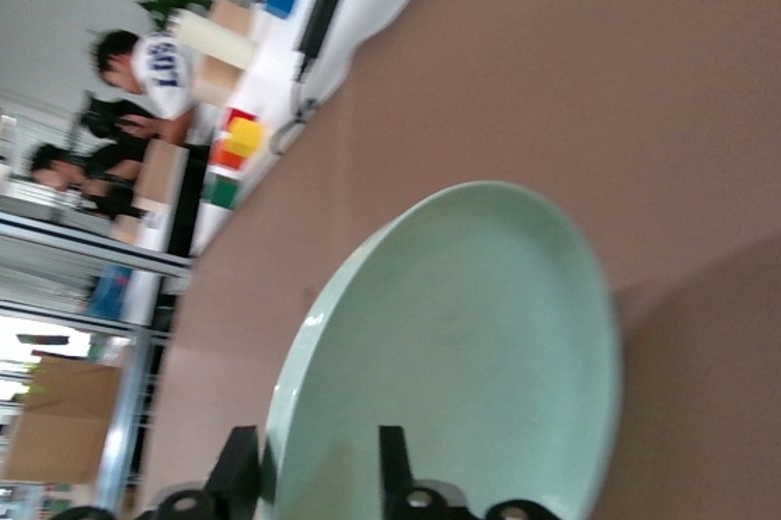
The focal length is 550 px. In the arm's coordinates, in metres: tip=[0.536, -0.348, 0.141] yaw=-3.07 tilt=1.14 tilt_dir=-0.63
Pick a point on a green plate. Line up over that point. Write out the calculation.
Green plate: pixel (463, 369)
Going straight down, the gripper lands at: (330, 456)
Error right in the image ≈ 0.006 m
Error up in the image ≈ 0.034 m
Image right, in the arm's axes = (cos(yaw), sin(yaw)) = (cos(-3.07), sin(-3.07)) = (-0.997, -0.072)
Image up, in the arm's axes = (-sin(yaw), cos(yaw)) = (0.072, -0.997)
Move = error right × image right + error up × image up = 0.006 × (-0.997, -0.072) + 0.034 × (0.072, -0.997) = (-0.004, -0.034) m
Goal = tip + move = (0.536, -0.348) + (-0.004, -0.034) = (0.532, -0.382) m
Distance to move = √((-0.004)² + (-0.034)²) = 0.034 m
Lined up before moving (within 0.02 m)? 0.034 ≥ 0.02, so no
